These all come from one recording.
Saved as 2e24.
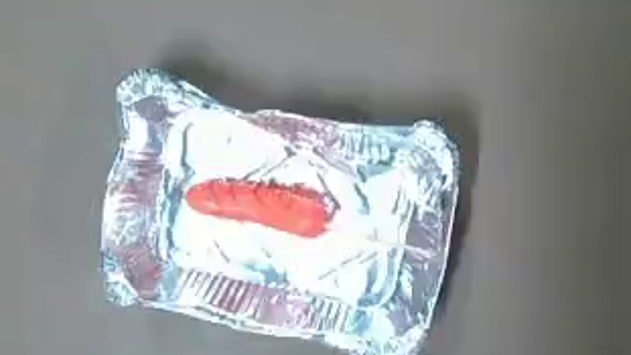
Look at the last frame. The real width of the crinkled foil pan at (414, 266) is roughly 15 cm.
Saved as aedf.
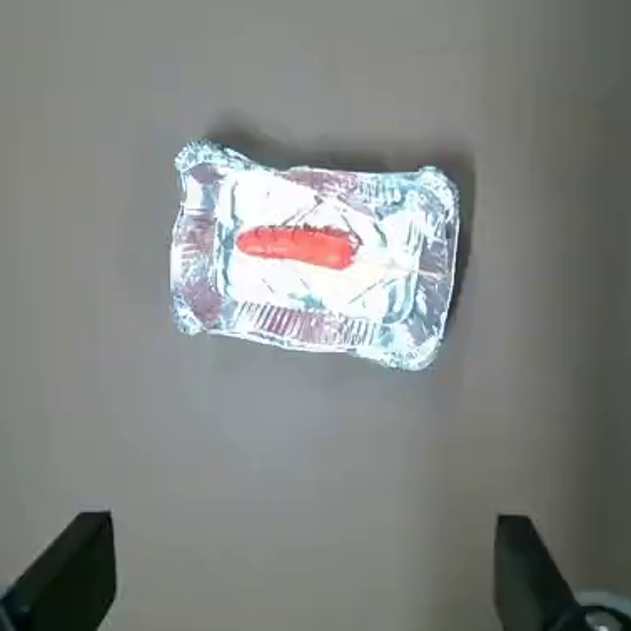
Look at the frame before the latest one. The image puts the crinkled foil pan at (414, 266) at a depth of 53 cm.
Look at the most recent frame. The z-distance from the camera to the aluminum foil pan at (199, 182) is 52 cm.
